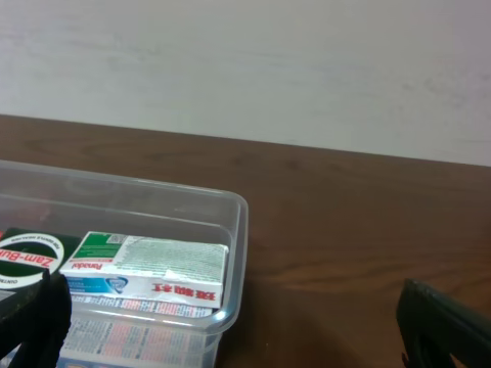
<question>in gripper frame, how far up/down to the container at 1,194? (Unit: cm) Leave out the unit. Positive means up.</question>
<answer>-6.0</answer>
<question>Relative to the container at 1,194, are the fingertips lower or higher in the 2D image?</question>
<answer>lower</answer>
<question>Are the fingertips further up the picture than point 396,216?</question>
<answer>no</answer>
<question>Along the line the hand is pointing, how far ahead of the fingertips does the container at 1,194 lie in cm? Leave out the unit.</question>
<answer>18.9</answer>
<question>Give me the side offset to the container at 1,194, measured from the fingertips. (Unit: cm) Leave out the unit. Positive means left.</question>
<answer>20.8</answer>
